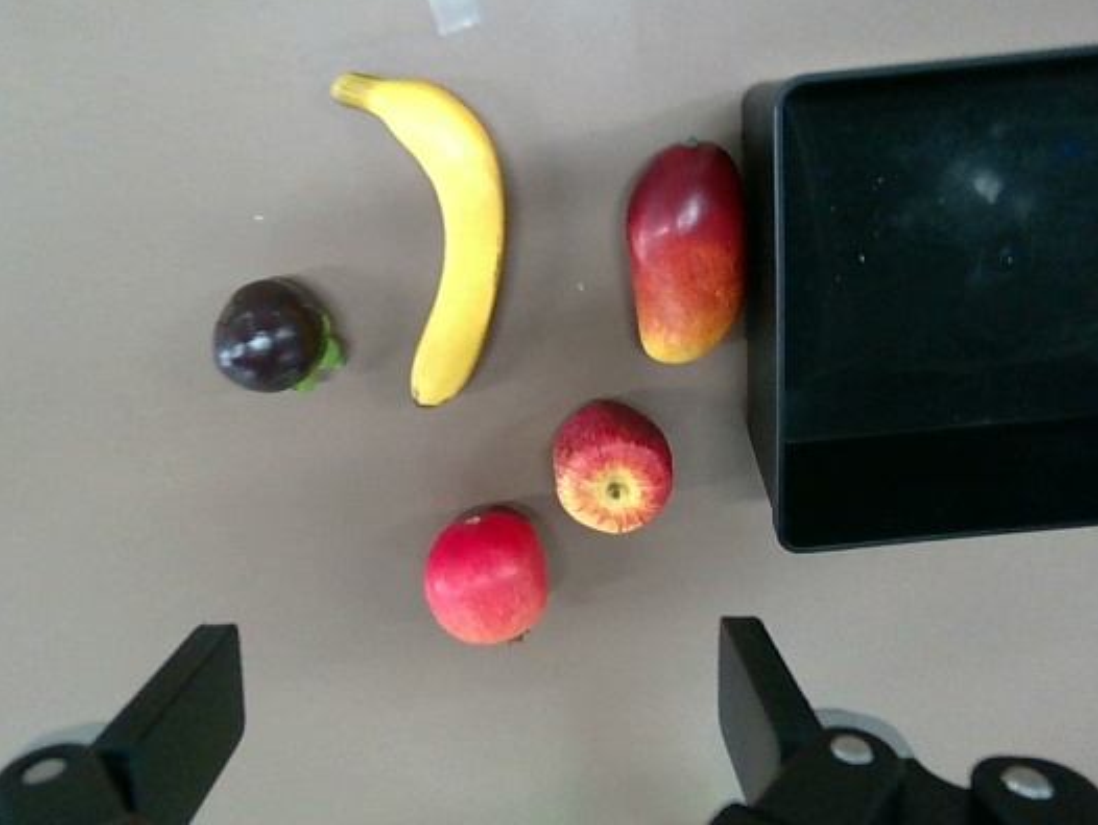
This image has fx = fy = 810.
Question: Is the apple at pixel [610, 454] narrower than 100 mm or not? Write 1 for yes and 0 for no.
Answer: 1

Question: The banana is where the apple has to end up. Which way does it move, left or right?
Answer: Left

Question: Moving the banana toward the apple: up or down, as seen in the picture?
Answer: Down

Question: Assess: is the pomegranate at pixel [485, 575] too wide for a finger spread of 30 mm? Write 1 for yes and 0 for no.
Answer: 1

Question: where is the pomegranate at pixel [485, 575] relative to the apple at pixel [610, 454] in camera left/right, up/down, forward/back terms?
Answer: 71 mm left, 75 mm down and 25 mm forward

